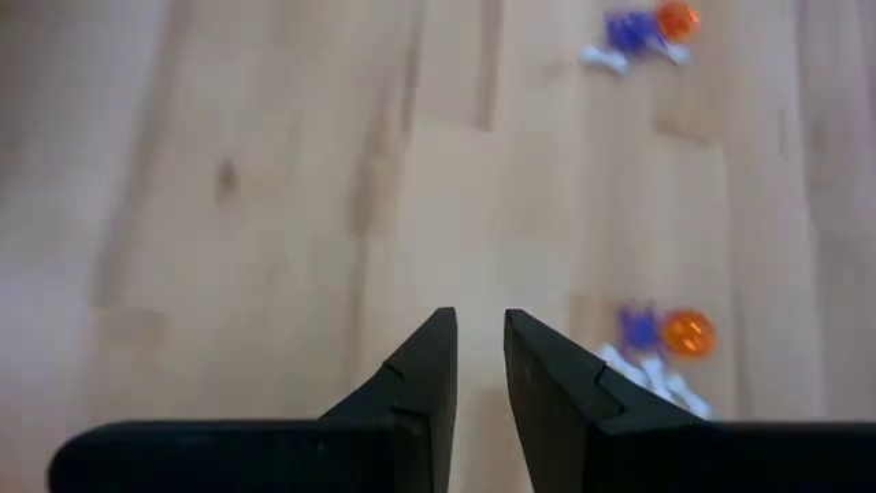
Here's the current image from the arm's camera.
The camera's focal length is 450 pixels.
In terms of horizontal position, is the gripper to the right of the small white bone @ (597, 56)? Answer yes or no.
no

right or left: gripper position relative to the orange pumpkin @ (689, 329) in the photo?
left

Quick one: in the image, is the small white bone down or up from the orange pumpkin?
up

